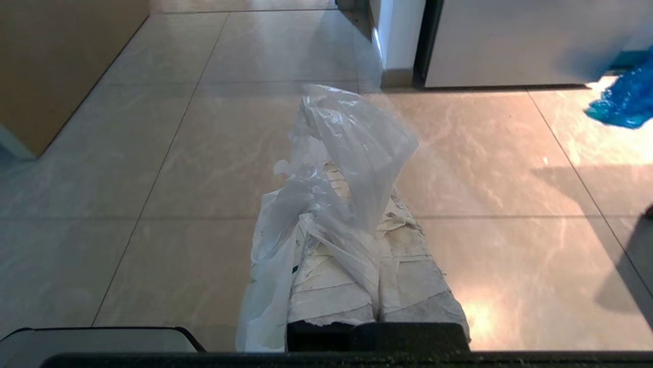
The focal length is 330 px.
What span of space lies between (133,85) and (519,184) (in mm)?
1380

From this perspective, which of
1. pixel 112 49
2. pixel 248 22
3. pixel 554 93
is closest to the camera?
pixel 554 93

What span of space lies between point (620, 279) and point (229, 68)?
54.75 inches

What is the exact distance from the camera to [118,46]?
139.6cm

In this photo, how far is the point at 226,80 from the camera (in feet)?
4.154

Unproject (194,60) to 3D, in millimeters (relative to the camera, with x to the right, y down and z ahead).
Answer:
(-550, -519, 1370)

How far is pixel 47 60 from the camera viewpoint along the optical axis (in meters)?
1.052

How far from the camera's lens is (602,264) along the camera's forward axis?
76.1cm

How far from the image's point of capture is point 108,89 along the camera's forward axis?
125.0cm

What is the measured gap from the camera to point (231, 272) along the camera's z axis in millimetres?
772

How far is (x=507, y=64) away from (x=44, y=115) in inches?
59.74

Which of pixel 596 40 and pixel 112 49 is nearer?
pixel 596 40

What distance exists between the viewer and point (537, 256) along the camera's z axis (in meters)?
0.776

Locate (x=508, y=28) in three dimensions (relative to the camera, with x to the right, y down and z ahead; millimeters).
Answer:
(562, -481, 1008)

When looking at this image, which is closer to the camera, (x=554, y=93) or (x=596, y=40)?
(x=596, y=40)

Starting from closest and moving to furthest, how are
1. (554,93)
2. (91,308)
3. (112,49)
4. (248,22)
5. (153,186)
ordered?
(91,308) < (153,186) < (554,93) < (112,49) < (248,22)

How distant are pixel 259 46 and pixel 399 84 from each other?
64.1cm

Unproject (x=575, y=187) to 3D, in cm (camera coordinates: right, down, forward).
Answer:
(68.9, 0.8, 90.1)

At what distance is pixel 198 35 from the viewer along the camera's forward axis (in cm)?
150.6

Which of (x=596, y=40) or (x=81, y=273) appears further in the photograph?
(x=596, y=40)

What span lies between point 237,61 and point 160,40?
0.432 metres

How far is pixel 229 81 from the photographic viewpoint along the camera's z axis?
1.260m

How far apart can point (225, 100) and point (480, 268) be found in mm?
974
